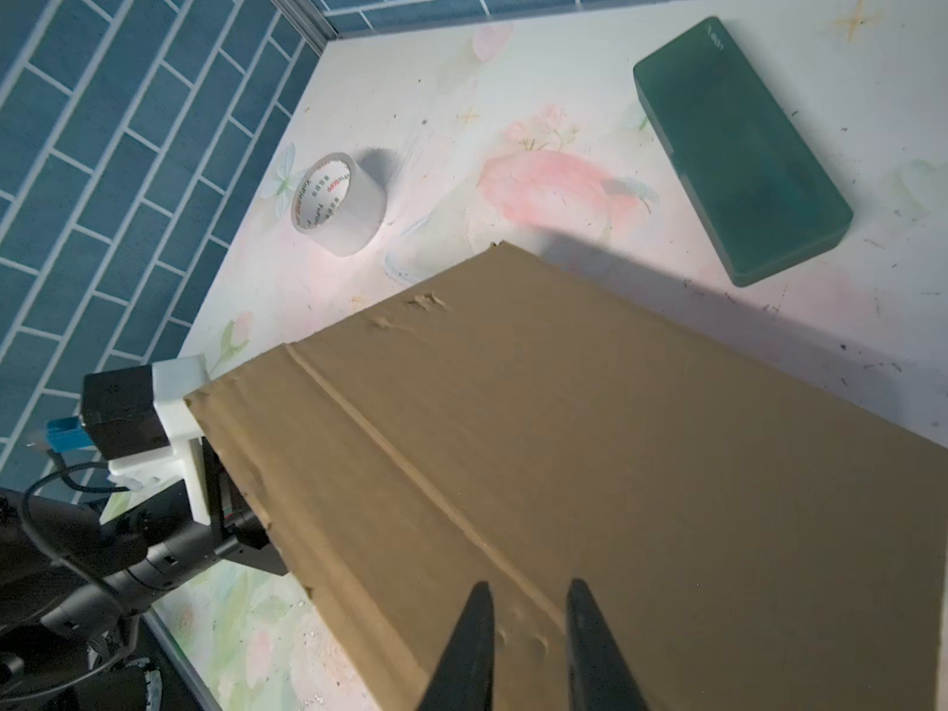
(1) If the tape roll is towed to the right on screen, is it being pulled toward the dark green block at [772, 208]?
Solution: Yes.
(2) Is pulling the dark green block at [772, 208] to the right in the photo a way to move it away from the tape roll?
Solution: Yes.
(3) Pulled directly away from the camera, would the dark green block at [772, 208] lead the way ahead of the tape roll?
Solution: No.
